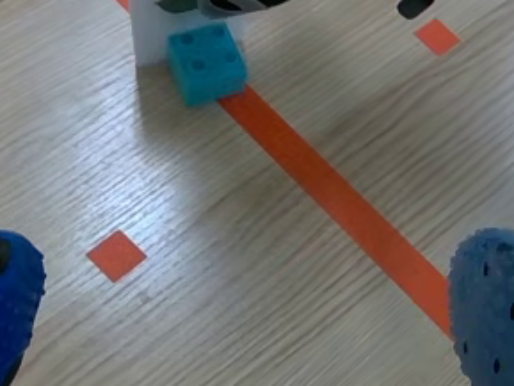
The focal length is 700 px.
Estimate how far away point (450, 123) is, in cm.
35.5
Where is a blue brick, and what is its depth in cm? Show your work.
Position in the image: (207, 63)
Opposite edges: (196, 29), (218, 99)
Size in the image = √((218 - 196)² + (99 - 29)²) = 73 px
Real size ≈ 3.7 cm
Depth = focal length · real size / size in the image = 700 · 3.7 / 73 = 35.5 cm
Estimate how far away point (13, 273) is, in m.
0.110
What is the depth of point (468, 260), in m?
0.117
